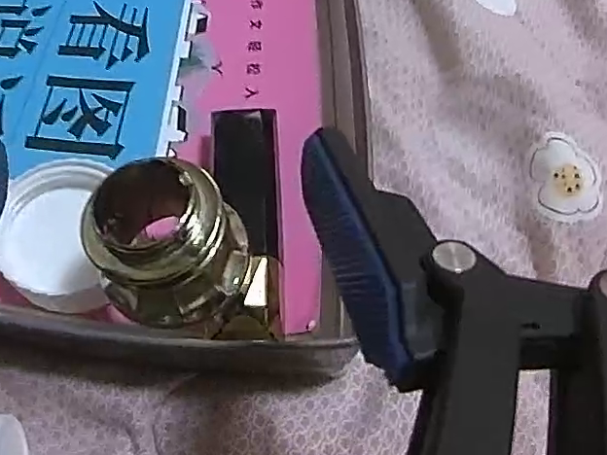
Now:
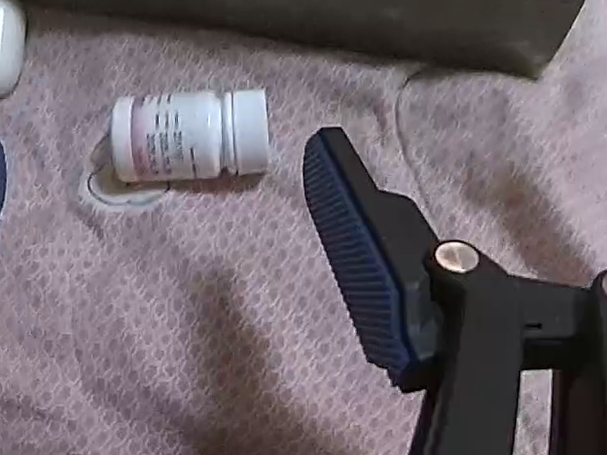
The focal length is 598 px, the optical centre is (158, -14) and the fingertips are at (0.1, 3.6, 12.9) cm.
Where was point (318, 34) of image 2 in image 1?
[64, 354]
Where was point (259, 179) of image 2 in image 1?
out of view
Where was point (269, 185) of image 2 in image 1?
out of view
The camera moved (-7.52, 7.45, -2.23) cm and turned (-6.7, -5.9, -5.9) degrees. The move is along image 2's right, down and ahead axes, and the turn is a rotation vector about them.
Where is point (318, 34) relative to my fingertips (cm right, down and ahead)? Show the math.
In image 1: (64, 354)
Lens distortion: too large to triangulate
Depth: about 19.2 cm
Right of the camera: about 5.3 cm
Down from the camera: about 1.6 cm
Offset = (right, down, depth) - fingertips = (5.3, 1.6, 19.2) - (0.1, 3.6, 12.9) = (5.2, -2.0, 6.3) cm
Between the fingers? no
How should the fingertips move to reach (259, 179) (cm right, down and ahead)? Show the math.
In image 1: out of view, so can't triangulate
Depth: about 17.5 cm
Right of the camera: about 3.1 cm
Down from the camera: about 5.9 cm
Offset = (right, down, depth) - fingertips = (3.1, 5.9, 17.5) - (0.1, 3.6, 12.9) = (3.0, 2.3, 4.6) cm
Between the fingers? no
